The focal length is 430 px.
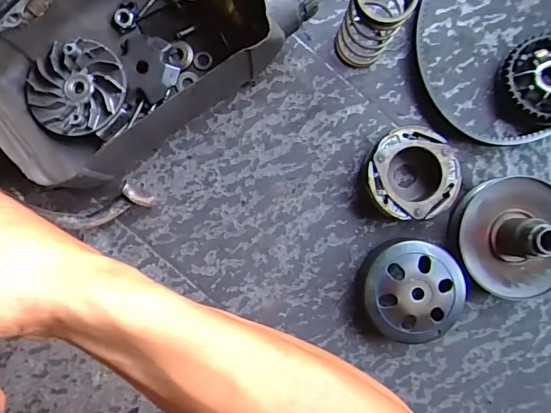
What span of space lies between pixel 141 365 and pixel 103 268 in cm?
5.0

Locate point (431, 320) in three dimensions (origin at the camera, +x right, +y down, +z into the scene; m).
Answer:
(0.171, 0.125, 0.474)

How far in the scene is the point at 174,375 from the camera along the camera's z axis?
20.7 cm

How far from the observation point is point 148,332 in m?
0.199

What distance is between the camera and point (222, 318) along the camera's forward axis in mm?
223

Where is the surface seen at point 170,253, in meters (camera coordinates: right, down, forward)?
(-0.122, 0.054, 0.503)

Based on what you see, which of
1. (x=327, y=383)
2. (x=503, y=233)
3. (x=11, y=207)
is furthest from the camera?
(x=503, y=233)

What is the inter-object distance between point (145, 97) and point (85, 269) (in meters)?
0.331

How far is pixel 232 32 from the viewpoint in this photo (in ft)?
1.623

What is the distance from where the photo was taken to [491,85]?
1.688 ft

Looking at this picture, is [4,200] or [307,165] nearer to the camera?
[4,200]

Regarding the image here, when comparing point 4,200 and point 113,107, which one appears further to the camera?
point 113,107

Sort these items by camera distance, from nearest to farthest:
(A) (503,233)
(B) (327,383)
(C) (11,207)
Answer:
(C) (11,207) < (B) (327,383) < (A) (503,233)

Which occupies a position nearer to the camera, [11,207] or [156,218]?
[11,207]

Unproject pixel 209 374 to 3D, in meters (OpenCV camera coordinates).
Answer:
(-0.032, 0.081, 0.209)

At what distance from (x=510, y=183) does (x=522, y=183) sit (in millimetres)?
12

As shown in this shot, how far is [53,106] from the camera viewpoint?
47.4cm

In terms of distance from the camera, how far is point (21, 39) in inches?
18.18

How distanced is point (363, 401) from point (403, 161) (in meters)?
0.339

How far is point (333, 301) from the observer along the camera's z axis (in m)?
0.509

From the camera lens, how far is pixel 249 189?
1.665 ft

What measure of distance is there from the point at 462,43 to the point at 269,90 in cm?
23.8

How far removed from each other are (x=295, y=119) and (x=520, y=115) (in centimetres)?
25.8
